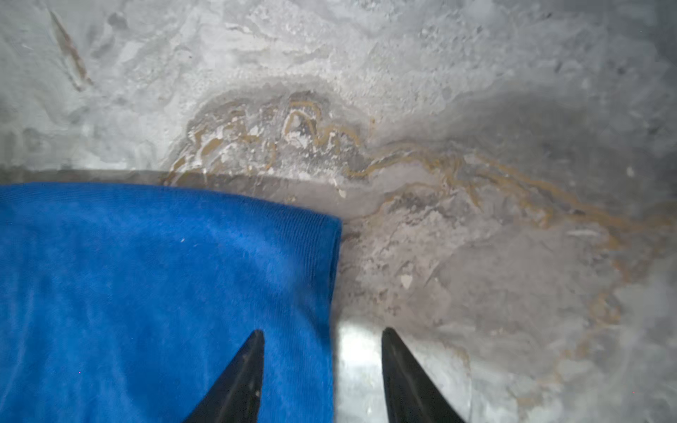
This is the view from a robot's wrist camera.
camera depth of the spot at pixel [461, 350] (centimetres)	10.2
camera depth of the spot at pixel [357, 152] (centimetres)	10.7
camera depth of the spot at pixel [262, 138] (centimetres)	11.8
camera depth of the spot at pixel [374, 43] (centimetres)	10.2
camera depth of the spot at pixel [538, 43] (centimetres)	8.8
